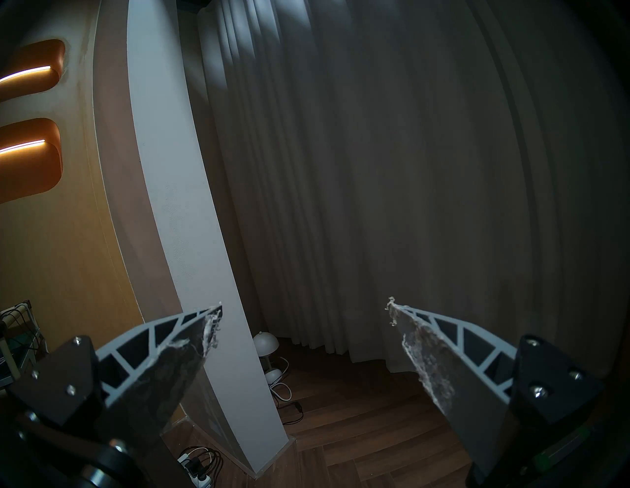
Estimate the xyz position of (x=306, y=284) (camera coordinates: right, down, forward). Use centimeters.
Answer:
(-2.5, 27.4, 156.1)

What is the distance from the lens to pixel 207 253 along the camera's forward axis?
767 millimetres

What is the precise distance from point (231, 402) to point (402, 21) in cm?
167.6

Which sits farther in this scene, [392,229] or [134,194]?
[392,229]

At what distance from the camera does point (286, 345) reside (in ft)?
5.83

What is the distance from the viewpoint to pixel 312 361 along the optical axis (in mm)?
1510

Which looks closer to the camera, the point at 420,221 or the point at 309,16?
the point at 420,221

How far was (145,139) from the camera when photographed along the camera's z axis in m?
0.64

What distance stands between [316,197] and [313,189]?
5.1 centimetres

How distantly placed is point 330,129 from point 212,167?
100.0cm

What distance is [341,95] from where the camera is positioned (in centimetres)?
110.0

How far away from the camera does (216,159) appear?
5.827 ft

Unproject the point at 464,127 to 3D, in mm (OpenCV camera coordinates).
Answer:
(601, -451, 850)

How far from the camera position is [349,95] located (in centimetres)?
107.8

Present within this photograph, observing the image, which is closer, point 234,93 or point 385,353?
point 385,353

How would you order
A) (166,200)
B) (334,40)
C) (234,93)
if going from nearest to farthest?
(166,200) < (334,40) < (234,93)

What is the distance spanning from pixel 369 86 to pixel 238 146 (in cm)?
101.8

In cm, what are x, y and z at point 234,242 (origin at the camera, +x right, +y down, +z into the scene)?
(-58.2, 0.0, 182.1)

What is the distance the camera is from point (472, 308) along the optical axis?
972 millimetres

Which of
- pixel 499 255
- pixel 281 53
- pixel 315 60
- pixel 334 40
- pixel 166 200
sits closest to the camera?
pixel 166 200

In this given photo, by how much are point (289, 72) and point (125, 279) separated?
140.4 centimetres

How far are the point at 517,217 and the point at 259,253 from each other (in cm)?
152.9

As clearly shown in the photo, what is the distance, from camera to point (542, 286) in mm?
775
